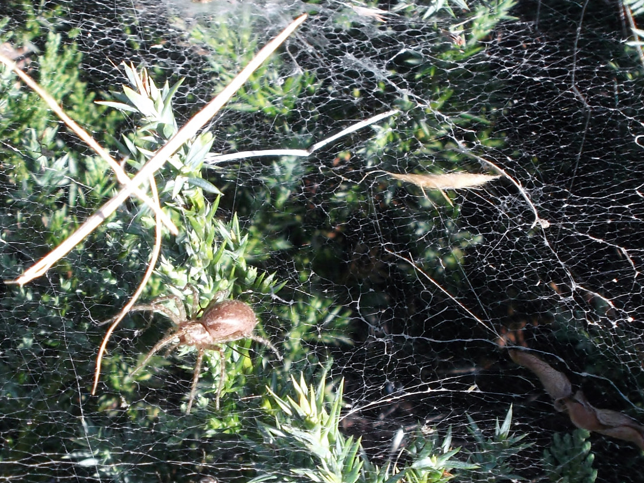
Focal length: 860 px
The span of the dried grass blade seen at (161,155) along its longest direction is 0.060 meters.
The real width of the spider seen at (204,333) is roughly 0.018 meters.
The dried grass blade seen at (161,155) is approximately 0.002 meters in width.
